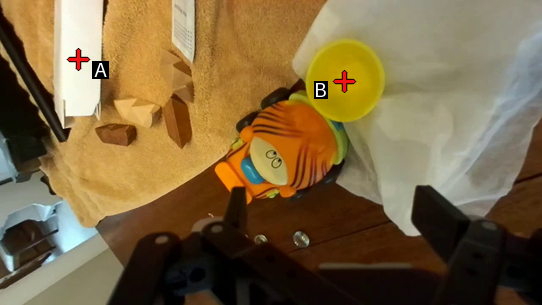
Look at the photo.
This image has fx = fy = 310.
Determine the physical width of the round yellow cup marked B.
2.3 inches.
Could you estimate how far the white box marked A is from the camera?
14.6 inches.
